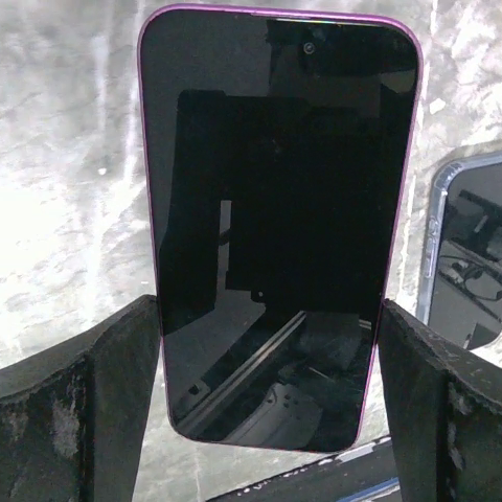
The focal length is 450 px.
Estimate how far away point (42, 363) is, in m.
0.090
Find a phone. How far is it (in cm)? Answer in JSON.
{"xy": [280, 89], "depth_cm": 11.1}
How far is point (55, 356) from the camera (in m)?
0.094
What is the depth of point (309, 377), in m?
0.151
